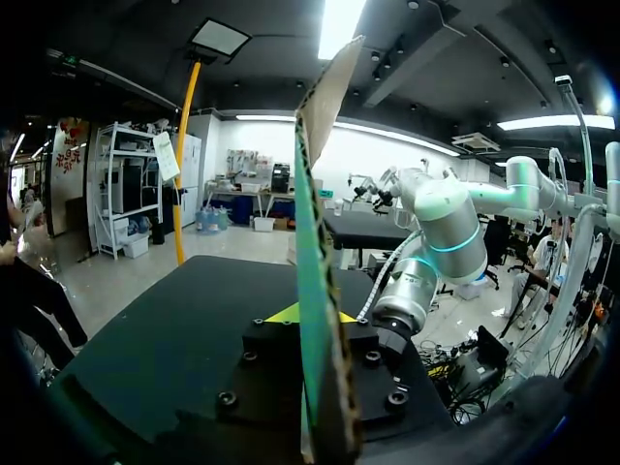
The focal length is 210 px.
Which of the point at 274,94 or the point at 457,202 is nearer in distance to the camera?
the point at 457,202

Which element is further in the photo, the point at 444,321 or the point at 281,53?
the point at 281,53

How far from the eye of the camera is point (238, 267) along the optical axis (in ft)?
2.200

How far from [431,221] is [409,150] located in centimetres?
546.4

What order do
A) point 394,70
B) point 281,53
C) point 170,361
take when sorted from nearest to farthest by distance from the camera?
point 170,361, point 394,70, point 281,53

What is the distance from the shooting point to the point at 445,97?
9.831 feet

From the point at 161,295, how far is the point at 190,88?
94.4cm

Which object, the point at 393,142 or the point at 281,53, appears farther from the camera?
the point at 393,142

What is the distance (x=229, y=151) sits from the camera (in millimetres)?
4644

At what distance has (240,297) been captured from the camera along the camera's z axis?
0.496 meters

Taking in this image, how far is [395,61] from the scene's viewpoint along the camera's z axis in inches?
85.97

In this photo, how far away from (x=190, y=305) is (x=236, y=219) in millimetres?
4206

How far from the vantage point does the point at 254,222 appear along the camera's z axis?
13.409ft

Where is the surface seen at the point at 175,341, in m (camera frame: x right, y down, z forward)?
(-0.267, 0.225, 0.290)

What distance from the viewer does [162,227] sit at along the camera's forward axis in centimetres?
268.2

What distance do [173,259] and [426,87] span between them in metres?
5.304

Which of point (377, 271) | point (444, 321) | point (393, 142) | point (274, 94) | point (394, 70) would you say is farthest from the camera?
point (393, 142)

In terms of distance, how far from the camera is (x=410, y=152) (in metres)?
4.761

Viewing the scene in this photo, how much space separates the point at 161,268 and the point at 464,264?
2690 millimetres

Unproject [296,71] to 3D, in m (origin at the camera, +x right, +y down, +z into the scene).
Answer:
(-0.299, -3.183, 3.286)

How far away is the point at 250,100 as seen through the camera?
404.6 centimetres

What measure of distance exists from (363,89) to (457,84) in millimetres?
2114

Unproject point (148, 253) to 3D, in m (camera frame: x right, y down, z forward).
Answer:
(-2.344, 0.379, 2.244)
